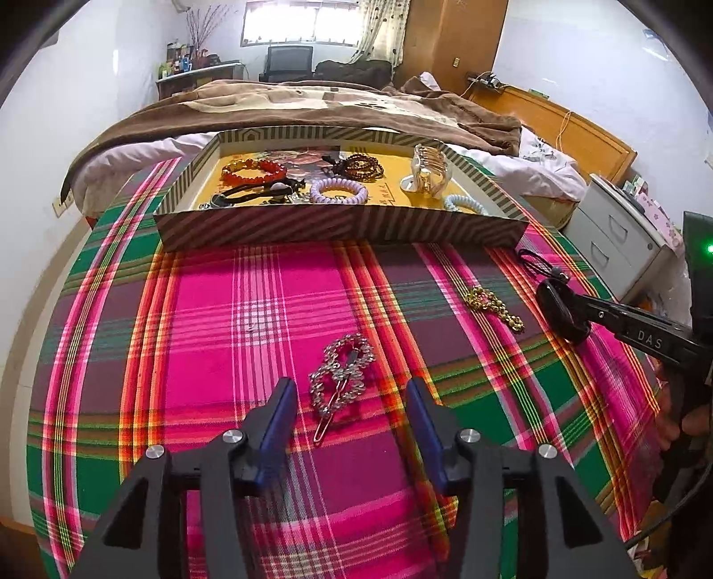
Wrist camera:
nearest pick (the spot at (499, 378), the spot at (186, 378)):
the spot at (186, 378)
the spot at (577, 206) distance to camera:
76.5 cm
farther from viewpoint the spot at (572, 407) vs the spot at (482, 210):
the spot at (482, 210)
est. distance the spot at (482, 210) to the spot at (373, 115):
76.2 cm
the spot at (186, 378) → the spot at (499, 378) length:
17.7 cm
the spot at (529, 172) to the spot at (577, 206) straight line:
29.6 cm
the spot at (529, 172) distance from viewpoint:
71.9 cm
the spot at (373, 115) camera range:
76.8 cm
